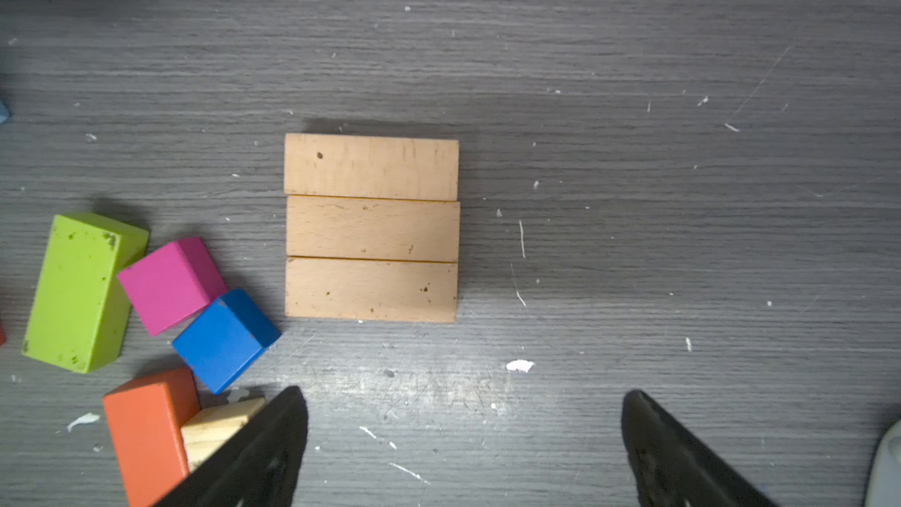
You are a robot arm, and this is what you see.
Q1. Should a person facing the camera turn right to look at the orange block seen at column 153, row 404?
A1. yes

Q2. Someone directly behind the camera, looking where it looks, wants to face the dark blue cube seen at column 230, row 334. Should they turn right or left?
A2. left

